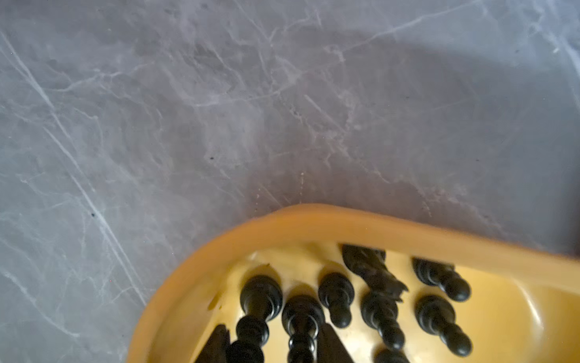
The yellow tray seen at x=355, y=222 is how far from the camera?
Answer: 2.1 in
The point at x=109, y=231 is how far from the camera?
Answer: 5.1 in
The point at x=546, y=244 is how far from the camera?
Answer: 4.7 in
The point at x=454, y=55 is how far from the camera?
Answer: 4.4 in
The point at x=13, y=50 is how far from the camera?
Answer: 4.8 in
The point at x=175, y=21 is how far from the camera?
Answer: 4.6 in
